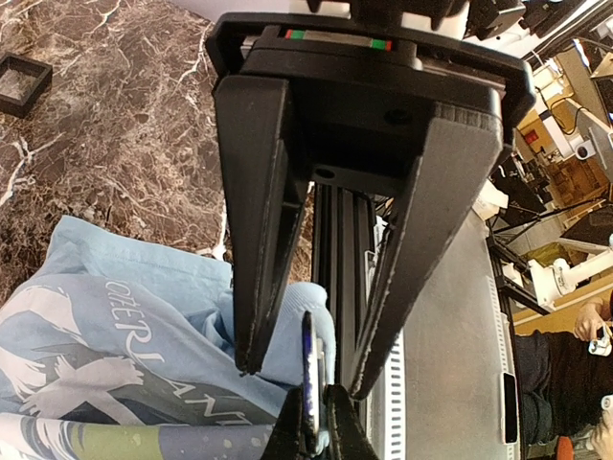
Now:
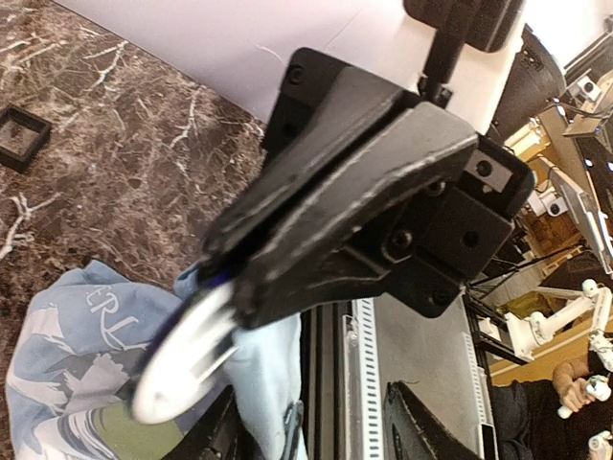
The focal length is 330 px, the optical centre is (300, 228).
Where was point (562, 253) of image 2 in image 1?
[584, 206]
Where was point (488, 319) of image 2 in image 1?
[511, 264]
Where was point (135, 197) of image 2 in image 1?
[142, 132]
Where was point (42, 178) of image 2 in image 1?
[44, 121]
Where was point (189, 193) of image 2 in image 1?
[199, 125]
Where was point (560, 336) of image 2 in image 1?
[581, 290]
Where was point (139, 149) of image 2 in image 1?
[146, 85]
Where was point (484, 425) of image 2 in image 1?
[506, 375]
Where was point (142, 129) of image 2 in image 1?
[148, 66]
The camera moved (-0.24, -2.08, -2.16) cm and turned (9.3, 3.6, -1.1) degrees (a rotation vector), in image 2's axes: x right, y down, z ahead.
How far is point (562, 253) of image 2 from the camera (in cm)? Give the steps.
Match in image 1: (584, 206)
Lens distortion: too large to triangulate
Estimated depth: about 369.7 cm
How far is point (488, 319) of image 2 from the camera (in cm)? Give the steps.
Match in image 1: (511, 264)
Lens distortion: too large to triangulate
Estimated depth: about 78.5 cm
